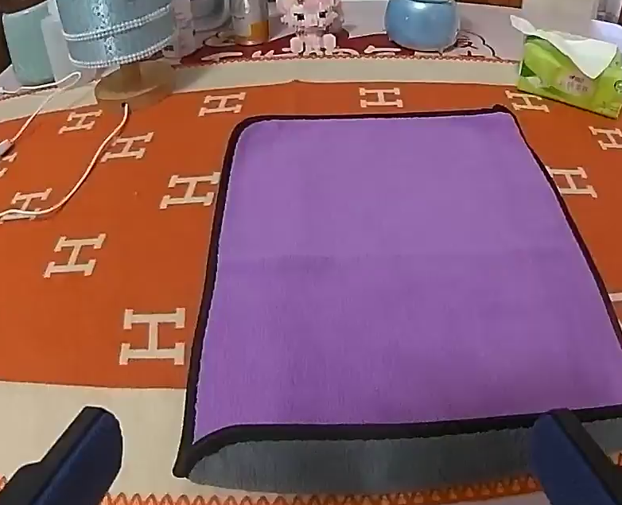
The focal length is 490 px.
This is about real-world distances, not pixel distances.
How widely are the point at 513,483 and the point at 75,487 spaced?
9.39 inches

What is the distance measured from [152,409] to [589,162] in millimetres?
451

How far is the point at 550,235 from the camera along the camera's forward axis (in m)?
0.358

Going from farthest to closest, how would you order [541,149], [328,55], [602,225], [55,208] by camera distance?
[328,55]
[541,149]
[55,208]
[602,225]

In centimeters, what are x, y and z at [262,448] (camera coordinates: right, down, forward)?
(-2.5, 9.7, 22.9)

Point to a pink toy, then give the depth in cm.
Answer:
[312, 18], 58.1 cm

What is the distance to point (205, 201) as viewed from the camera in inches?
15.98

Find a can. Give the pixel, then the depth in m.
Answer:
(250, 1), 0.591 m

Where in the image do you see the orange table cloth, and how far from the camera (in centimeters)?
[21, 244], 38.3 centimeters

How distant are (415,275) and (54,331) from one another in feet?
0.866

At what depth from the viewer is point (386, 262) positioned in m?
0.345

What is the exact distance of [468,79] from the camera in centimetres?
54.7

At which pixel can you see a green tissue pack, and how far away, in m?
(571,70), 0.471 m

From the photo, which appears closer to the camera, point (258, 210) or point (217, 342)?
point (217, 342)

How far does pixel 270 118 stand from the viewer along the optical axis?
1.532 feet

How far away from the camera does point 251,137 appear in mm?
447

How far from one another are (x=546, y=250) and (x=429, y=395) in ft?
0.523

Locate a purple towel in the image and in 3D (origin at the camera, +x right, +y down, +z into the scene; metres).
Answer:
(394,259), at (0.060, 0.005, 0.347)

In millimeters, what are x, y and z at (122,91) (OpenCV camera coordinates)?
(-219, -188, 519)

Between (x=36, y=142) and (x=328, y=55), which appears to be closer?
(x=36, y=142)

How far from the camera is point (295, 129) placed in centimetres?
45.8

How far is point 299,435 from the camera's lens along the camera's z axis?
0.758 feet
